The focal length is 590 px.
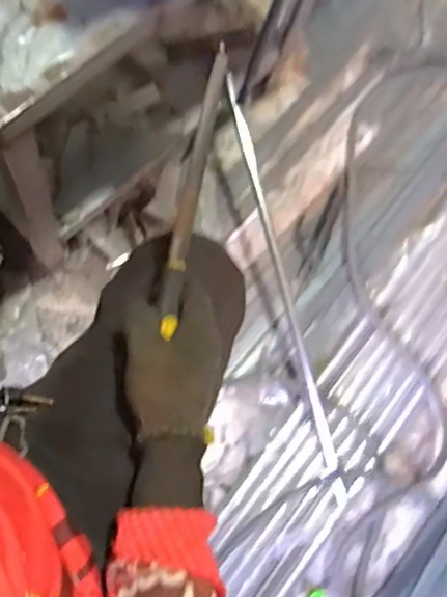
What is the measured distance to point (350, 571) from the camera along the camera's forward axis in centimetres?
101.5

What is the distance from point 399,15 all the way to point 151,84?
0.593 metres

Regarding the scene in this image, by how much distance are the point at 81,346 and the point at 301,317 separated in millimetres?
597

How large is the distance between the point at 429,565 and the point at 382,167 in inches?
27.64

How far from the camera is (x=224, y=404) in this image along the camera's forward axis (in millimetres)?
1052

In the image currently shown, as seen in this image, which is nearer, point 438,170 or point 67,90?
point 67,90

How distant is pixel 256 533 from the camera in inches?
38.31

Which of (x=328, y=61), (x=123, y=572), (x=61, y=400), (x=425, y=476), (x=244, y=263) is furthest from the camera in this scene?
(x=328, y=61)

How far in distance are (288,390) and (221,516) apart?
238 millimetres

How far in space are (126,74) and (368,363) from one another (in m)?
0.659

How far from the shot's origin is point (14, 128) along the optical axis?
0.577m

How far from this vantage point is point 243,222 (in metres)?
1.126

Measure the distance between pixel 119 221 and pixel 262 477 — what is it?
1.669 ft

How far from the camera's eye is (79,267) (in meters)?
1.044

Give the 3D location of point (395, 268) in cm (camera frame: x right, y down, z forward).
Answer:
(30.8, -5.6, 114.3)

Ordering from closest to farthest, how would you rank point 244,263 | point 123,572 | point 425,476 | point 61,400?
point 123,572, point 61,400, point 425,476, point 244,263

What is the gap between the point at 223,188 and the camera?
3.777ft

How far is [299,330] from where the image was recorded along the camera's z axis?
1.103 meters

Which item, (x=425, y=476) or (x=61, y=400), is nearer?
(x=61, y=400)

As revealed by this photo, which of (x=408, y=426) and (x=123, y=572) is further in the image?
(x=408, y=426)

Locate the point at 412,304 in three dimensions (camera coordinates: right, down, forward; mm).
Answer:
(333, 10, 1132)

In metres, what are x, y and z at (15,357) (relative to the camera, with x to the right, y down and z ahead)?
(-0.363, 0.103, 0.995)

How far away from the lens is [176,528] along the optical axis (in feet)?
1.407
